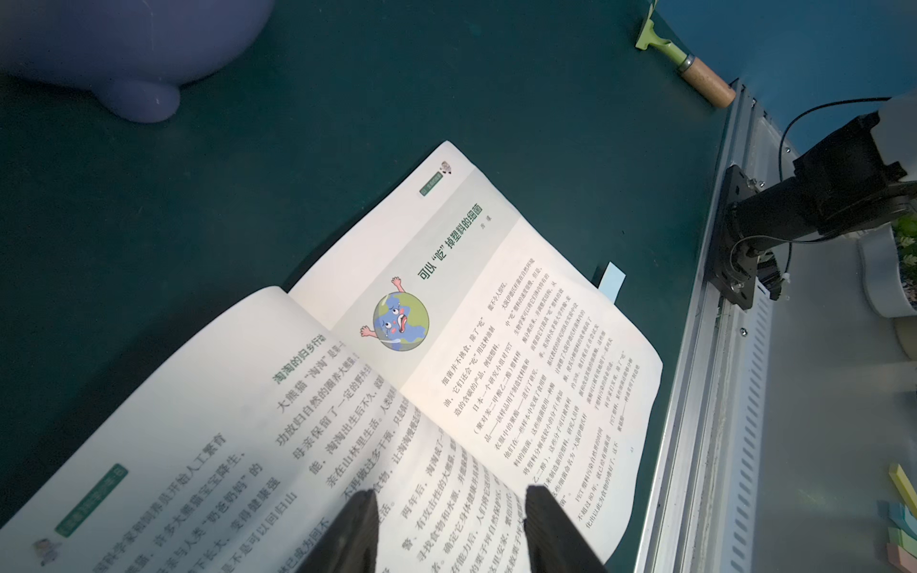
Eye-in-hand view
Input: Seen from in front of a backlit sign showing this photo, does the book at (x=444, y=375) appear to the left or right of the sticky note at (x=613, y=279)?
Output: Left
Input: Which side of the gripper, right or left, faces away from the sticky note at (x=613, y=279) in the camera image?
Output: Left
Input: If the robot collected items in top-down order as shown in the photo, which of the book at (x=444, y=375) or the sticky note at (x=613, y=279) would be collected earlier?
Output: The sticky note
